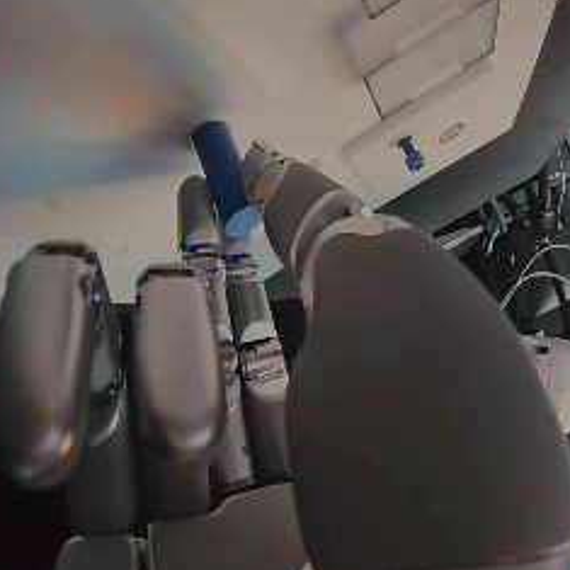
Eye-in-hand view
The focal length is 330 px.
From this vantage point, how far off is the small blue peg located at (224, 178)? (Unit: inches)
5.0 in
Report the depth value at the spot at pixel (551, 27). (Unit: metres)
0.150 m
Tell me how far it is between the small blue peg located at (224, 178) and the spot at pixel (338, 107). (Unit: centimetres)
8.2 cm
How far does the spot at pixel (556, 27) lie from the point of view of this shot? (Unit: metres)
0.151 m
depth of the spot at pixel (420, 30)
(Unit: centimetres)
11.0 cm
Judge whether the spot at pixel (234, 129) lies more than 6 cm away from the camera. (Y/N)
Y
